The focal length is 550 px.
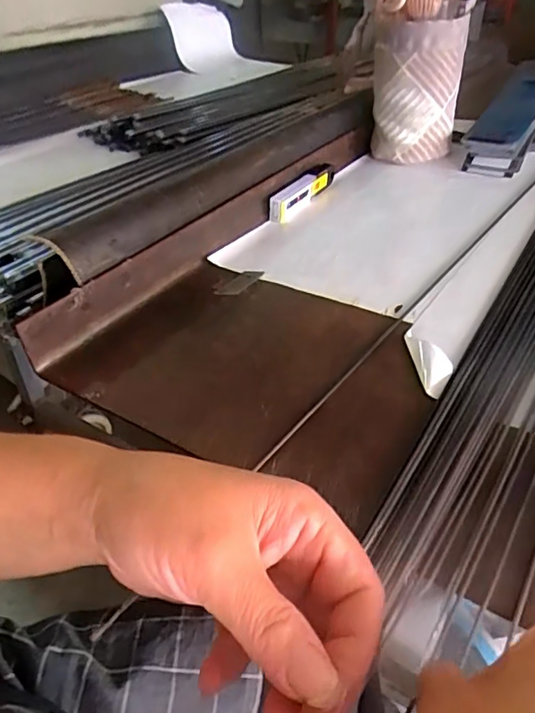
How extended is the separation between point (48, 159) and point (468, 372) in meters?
0.733

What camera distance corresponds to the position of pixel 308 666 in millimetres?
176

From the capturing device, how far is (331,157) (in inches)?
24.75

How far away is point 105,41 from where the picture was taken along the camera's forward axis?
1.031 meters

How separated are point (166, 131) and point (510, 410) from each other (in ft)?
2.056

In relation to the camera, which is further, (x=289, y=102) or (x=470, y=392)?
(x=289, y=102)

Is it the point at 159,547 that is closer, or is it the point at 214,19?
the point at 159,547

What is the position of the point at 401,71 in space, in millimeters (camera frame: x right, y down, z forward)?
(143, -305, 588)

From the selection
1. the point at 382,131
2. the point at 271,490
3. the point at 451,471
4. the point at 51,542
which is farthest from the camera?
the point at 382,131

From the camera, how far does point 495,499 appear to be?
0.957 feet

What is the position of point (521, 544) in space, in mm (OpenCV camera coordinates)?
(126, 93, 272)

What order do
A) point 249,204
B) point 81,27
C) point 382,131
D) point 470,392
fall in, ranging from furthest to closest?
point 81,27 → point 382,131 → point 249,204 → point 470,392

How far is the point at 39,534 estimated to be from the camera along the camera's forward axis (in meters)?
0.234

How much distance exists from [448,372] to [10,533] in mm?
273

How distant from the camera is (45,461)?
23.1 centimetres

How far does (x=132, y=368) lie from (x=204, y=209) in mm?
175

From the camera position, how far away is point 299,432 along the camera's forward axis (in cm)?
33.6

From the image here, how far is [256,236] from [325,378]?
0.703ft

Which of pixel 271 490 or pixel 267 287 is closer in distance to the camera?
pixel 271 490

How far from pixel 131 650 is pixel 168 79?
98.1 cm

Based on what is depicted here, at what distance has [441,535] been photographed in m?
0.275

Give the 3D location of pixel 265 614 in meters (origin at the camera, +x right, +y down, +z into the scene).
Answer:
(-0.001, 0.084, 0.178)

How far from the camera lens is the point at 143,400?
36.3cm
